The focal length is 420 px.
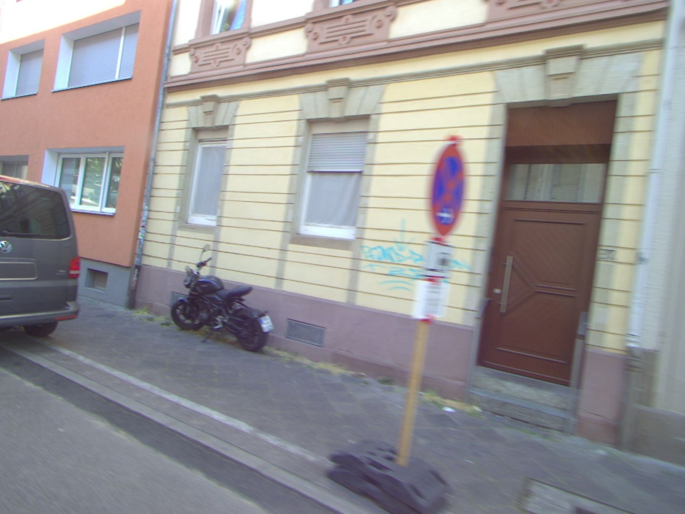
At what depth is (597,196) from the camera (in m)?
5.11

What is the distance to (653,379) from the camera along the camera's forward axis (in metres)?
4.11

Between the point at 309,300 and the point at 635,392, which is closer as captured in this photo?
the point at 635,392

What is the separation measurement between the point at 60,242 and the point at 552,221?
600cm

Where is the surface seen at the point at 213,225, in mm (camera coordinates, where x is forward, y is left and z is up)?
(7671, 2355, 556)

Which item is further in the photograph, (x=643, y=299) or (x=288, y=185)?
(x=288, y=185)

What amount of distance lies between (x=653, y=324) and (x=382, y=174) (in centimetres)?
344

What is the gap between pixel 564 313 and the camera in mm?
5197

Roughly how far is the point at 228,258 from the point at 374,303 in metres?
2.82

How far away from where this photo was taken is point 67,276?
16.7ft

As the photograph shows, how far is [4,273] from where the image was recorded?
4424 mm

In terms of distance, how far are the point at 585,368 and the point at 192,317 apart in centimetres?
548

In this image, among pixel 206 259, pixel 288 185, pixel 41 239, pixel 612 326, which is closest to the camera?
pixel 612 326

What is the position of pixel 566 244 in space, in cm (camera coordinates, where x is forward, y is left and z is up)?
(524, -274, 15)

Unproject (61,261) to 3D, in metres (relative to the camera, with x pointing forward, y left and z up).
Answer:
(5.01, 3.38, -0.06)

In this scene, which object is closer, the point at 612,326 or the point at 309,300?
the point at 612,326

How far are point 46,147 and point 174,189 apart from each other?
4835 millimetres

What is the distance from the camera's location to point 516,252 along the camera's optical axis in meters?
5.53

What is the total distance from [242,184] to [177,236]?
1.76 m

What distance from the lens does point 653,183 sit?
4.26m

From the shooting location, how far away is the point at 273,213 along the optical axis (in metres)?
6.72

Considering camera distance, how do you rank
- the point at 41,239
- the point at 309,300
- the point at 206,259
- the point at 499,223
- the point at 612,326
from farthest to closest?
the point at 206,259 > the point at 309,300 > the point at 499,223 > the point at 41,239 > the point at 612,326

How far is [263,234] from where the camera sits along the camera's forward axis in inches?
267
